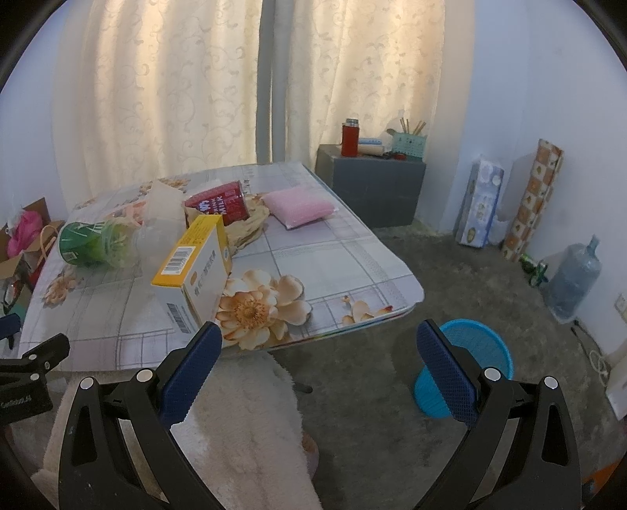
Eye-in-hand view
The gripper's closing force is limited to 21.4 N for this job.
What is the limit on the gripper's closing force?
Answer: 21.4 N
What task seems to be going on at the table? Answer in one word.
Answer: Tidying
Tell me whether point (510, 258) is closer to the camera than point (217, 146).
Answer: No.
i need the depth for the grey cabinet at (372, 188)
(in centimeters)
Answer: Around 111.0 cm.
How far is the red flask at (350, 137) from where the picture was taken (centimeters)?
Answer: Around 98.7 cm.
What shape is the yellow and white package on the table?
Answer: It is a rectangular box.
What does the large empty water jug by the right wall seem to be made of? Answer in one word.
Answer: Plastic
